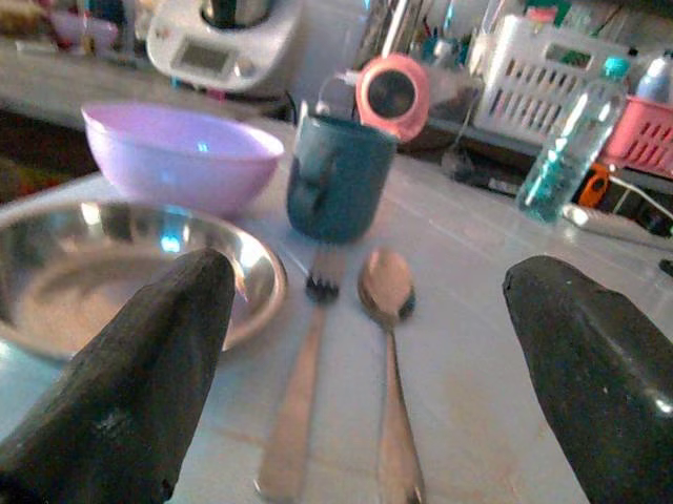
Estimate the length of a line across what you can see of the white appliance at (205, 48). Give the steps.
Real size ≈ 27.5 cm
Edges: (147, 48), (288, 48)
Size in pixels = 288 - 147 = 141 px
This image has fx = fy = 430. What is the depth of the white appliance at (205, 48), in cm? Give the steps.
Depth = focal length · real size / size in pixels = 430 · 27.5 / 141 = 83.9 cm
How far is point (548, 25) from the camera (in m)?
0.656
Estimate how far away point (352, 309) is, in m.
0.252
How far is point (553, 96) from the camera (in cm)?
69.7
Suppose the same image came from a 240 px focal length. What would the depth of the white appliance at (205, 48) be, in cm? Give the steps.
Depth = focal length · real size / size in pixels = 240 · 27.5 / 141 = 46.8 cm
